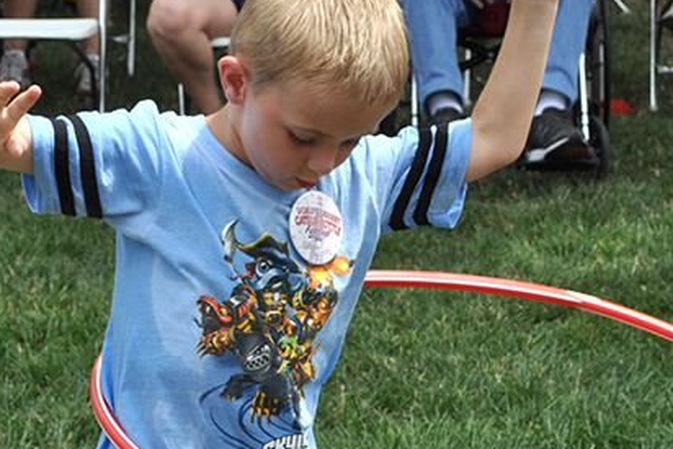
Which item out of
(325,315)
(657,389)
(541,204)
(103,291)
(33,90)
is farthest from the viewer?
(541,204)

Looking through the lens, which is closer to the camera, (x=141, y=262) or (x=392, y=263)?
(x=141, y=262)

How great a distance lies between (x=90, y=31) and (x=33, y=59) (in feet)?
14.9

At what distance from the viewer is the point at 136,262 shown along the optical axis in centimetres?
319

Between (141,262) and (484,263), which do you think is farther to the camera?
(484,263)

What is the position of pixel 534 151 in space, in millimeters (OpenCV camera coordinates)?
(733, -272, 8563)

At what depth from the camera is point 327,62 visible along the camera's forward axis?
2818 millimetres

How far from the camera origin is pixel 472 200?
860cm

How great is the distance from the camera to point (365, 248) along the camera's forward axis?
11.1 ft

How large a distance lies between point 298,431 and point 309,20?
0.68m

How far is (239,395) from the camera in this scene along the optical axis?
318 cm

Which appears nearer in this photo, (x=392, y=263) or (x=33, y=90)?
(x=33, y=90)

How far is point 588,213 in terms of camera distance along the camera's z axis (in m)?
8.16

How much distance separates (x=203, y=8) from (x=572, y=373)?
3.87 metres

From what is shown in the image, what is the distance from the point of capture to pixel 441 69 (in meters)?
8.92

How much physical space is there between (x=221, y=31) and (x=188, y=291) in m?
6.45

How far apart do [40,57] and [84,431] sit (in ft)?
32.0

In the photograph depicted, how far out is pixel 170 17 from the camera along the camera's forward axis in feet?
29.9

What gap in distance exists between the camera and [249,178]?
315cm

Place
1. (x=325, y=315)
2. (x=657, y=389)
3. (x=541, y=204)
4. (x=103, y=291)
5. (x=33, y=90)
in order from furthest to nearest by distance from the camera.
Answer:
(x=541, y=204) → (x=103, y=291) → (x=657, y=389) → (x=325, y=315) → (x=33, y=90)

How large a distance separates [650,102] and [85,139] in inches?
360

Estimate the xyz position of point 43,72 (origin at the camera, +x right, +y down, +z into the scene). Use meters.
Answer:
(-1.76, -0.91, 13.97)

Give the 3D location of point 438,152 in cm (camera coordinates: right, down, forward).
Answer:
(15, -11, 341)
